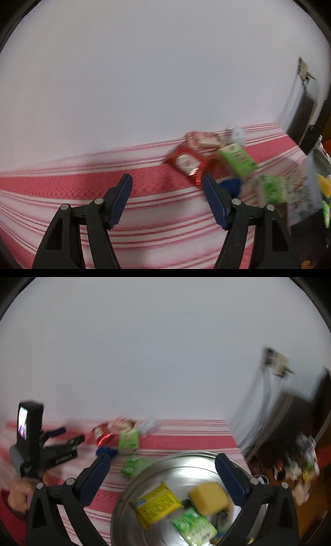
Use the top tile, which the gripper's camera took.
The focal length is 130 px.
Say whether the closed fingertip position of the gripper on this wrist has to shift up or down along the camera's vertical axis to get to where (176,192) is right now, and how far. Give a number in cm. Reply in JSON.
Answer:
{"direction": "down", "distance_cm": 3.6}

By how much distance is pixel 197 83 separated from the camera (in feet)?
0.654

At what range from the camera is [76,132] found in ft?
0.631

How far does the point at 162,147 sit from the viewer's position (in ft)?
0.777

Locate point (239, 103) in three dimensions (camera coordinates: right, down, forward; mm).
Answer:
(167, -90, 251)

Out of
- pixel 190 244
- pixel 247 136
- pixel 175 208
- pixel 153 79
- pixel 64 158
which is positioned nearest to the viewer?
pixel 190 244

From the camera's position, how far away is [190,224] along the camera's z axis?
13.4 centimetres

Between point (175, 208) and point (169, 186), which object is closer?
point (175, 208)

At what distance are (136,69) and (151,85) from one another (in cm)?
3.6

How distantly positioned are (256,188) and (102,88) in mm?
287

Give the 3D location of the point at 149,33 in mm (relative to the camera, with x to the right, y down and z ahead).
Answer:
(-24, -148, 129)

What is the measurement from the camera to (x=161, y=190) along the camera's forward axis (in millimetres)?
173

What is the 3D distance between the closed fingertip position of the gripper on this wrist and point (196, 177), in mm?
65

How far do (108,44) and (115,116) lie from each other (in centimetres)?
11.6

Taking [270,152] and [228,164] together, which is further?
[270,152]

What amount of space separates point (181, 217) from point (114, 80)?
0.682 feet

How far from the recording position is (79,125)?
0.187 m

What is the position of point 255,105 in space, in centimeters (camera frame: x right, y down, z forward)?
(23.4, -9.7, 27.2)

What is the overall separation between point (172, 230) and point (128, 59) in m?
0.231

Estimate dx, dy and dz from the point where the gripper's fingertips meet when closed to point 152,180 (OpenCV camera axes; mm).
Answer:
(-21, 22, 55)

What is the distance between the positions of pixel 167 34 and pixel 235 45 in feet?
0.429

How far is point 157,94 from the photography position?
0.195 m

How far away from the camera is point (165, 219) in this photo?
14.1 cm

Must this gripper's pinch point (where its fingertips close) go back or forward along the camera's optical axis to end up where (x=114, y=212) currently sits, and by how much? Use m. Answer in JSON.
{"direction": "back", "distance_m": 0.059}

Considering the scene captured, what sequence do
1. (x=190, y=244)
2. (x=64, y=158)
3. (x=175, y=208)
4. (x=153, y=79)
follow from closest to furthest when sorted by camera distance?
(x=190, y=244) → (x=175, y=208) → (x=153, y=79) → (x=64, y=158)

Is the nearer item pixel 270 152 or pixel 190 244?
pixel 190 244

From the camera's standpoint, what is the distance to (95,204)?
0.068 metres
